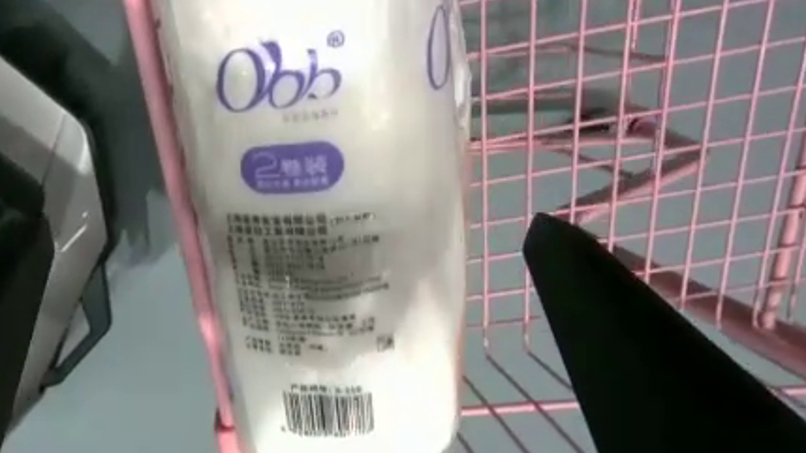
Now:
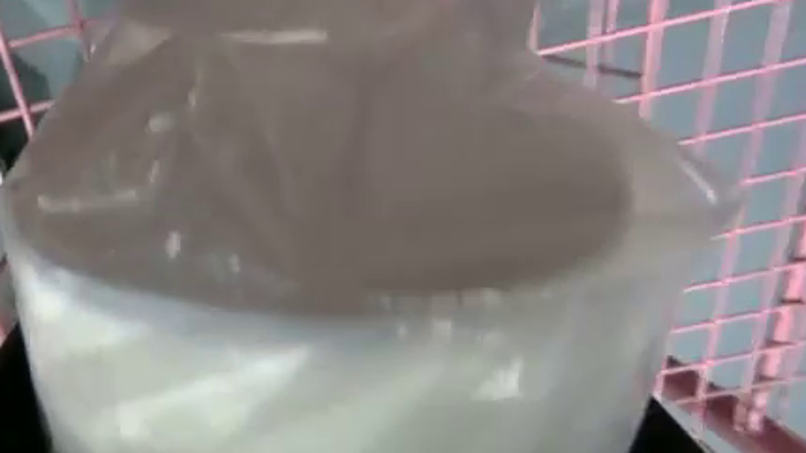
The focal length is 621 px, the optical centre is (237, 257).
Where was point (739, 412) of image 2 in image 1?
[756, 314]
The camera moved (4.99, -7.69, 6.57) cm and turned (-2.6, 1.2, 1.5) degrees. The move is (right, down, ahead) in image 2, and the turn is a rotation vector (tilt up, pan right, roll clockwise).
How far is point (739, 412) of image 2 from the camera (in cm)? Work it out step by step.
Match in image 1: (756, 314)
Lens distortion: small
Without the rotation = (756, 314) rotated by (2.6, -1.2, -1.5) degrees = (734, 272)
Shift in y = 272 - 412 = -140 px
Pixels from centre = 272 - 257 = 15 px
Depth = (focal length × move down - pixels from centre × move ahead) / shift = (621 × (-7.69) - 15 × 6.57) / (-140) = (-4775.49 - 98.55) / (-140) = -4874.04 / (-140) = 34.8 cm
